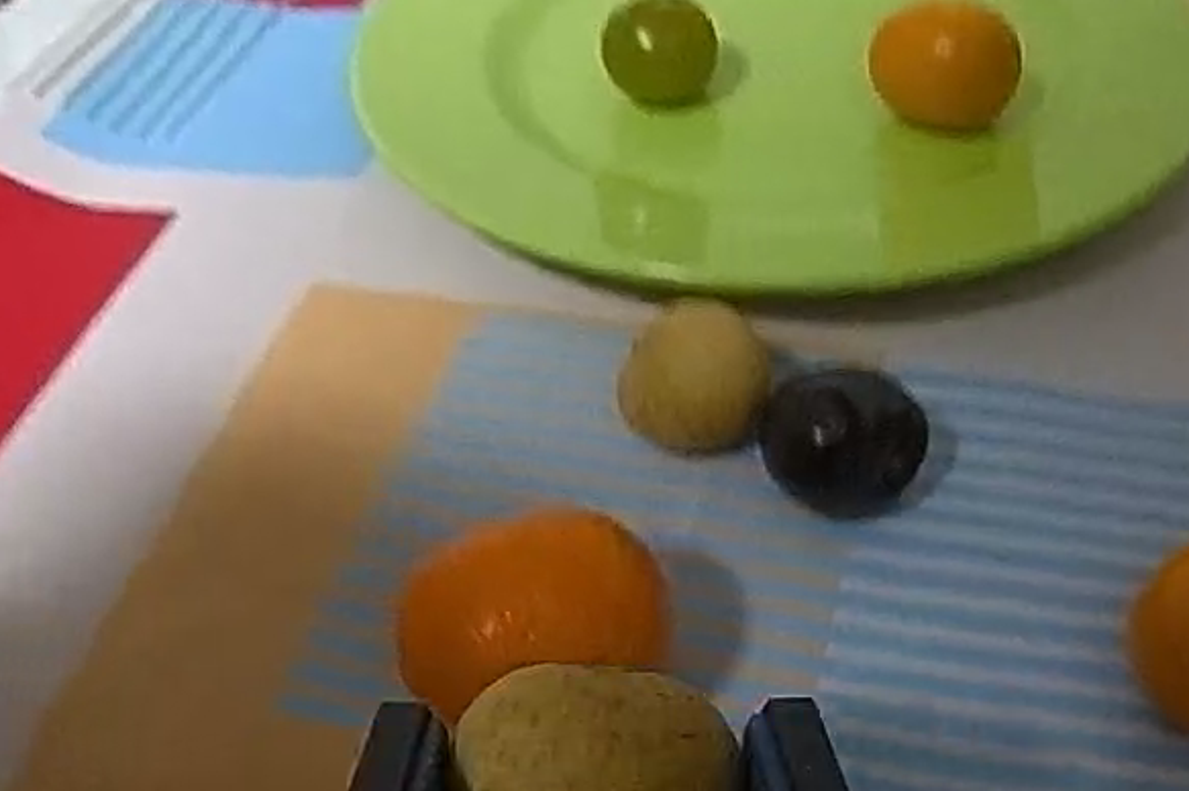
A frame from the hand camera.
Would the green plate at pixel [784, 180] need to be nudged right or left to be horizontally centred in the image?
Left
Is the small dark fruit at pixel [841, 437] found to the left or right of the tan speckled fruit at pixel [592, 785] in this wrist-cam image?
Right
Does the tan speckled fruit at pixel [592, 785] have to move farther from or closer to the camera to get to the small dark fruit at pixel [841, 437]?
Farther
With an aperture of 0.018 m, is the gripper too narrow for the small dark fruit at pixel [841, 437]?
Yes
